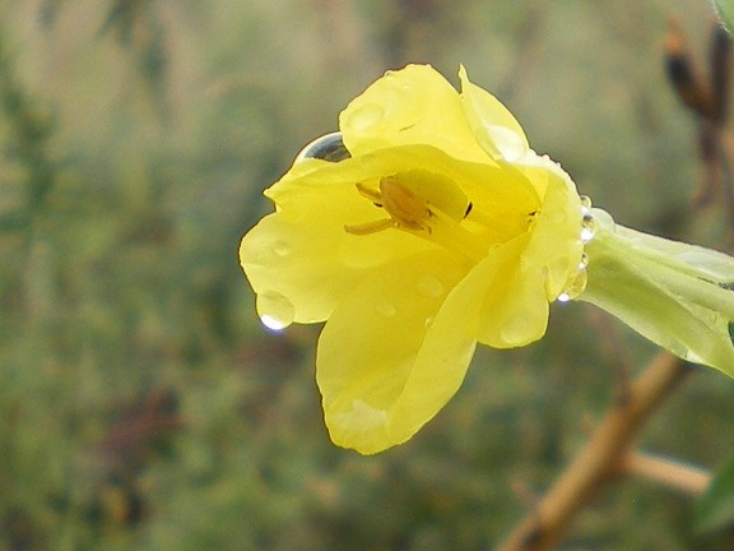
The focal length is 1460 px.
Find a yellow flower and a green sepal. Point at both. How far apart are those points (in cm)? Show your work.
Yellow flower: at (413, 249), depth ~ 13.3 cm
Green sepal: at (656, 293), depth ~ 12.4 cm
Offset in the image plane ~ 2.1 cm
Depth offset = 13.3 - 12.4 = 0.9 cm
Straight-line distance = sqrt(offset in the image plane**2 + depth offset**2) = sqrt(2.1**2 + 0.9**2) = 2.3 cm
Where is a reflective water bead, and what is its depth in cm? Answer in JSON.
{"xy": [325, 149], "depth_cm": 12.9}
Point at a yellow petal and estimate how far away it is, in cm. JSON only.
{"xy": [399, 348], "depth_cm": 13.0}
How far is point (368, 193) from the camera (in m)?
0.129
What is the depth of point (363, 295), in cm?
13.0
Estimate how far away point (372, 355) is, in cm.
12.9
